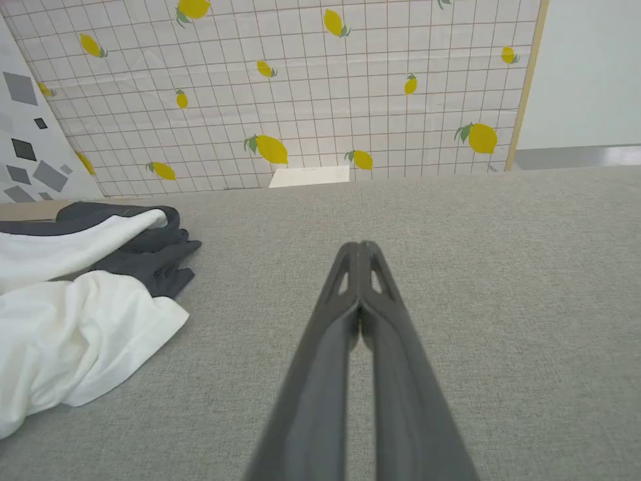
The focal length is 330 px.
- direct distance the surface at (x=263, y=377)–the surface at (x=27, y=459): 16 centimetres
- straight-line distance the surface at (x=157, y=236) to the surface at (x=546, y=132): 122 centimetres
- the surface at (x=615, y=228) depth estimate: 30 centimetres
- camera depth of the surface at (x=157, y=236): 32 centimetres
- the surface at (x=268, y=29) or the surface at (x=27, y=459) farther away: the surface at (x=268, y=29)
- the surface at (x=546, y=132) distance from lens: 103 centimetres
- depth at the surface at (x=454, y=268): 28 centimetres
